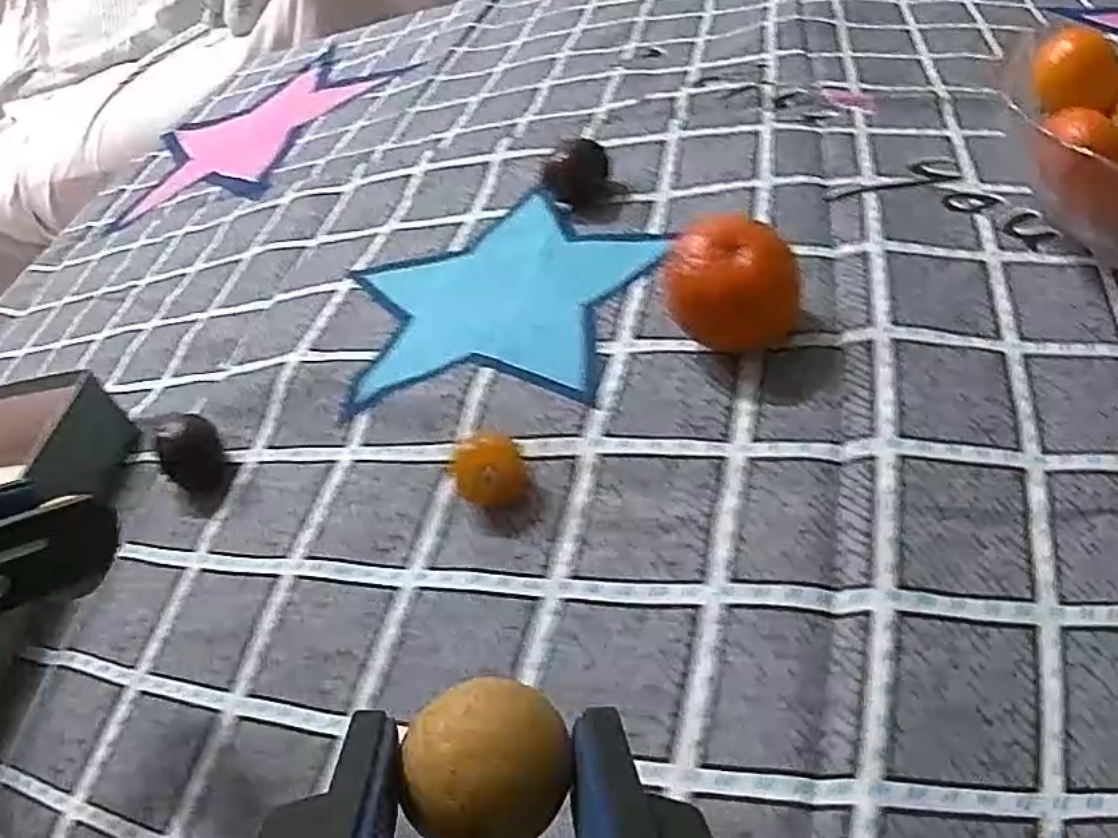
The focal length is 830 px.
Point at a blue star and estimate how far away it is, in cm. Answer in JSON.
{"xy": [488, 308], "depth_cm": 27.2}
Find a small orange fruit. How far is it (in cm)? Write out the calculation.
Position in the image: (490, 468)
Endpoints: (477, 433), (502, 514)
Apparent size = √((502 - 477)² + (514 - 433)²) = 85 px
Actual size ≈ 2.2 cm
Depth = focal length · actual size / apparent size = 830 · 2.2 / 85 = 21.5 cm
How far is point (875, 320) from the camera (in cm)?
20.9
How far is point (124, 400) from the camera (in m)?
0.33
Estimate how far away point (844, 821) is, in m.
0.14
